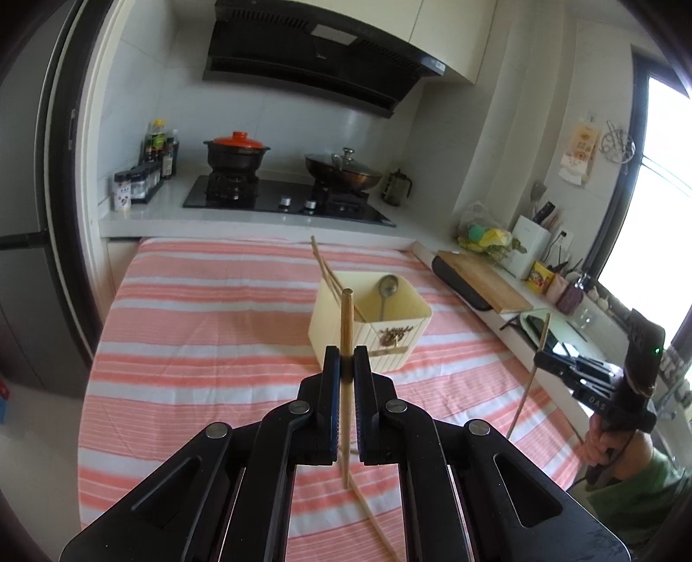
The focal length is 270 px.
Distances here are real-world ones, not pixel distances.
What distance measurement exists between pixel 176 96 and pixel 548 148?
1.645 m

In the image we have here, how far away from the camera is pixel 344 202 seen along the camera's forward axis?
1.017 meters

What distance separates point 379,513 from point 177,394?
0.308 metres

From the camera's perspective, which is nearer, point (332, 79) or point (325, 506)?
point (325, 506)

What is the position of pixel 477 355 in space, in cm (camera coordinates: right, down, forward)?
(31.3, 16.2, 55.9)

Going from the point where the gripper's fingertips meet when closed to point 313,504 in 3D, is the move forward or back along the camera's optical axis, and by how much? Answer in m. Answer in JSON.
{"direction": "forward", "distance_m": 0.103}

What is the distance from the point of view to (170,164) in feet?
2.772

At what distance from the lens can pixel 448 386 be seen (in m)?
0.457

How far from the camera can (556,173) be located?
84.6 centimetres

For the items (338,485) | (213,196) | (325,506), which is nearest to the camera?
(325,506)

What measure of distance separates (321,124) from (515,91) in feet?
3.133

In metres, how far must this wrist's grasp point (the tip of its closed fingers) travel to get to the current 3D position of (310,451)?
0.069

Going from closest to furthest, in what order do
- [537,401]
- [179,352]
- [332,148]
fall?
[179,352] < [537,401] < [332,148]

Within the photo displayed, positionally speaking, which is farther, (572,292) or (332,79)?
(332,79)

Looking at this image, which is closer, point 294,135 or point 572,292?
point 572,292

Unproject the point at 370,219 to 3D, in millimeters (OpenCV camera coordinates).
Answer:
(98, -252, 983)

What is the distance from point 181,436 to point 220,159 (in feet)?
2.742

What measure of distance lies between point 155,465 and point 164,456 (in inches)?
0.74

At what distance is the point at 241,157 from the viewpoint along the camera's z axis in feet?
2.558

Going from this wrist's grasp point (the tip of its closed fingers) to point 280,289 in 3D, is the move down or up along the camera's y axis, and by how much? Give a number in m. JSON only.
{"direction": "up", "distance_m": 0.028}

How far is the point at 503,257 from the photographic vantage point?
40.23 inches

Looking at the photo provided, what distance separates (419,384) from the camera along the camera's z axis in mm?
445

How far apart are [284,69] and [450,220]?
3.144ft

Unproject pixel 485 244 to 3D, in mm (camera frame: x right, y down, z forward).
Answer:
(572, -168, 967)

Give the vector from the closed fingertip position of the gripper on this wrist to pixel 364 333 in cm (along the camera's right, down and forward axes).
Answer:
(2.8, 2.9, 22.9)

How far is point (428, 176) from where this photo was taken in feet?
3.849

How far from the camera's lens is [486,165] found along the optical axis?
97.6 cm
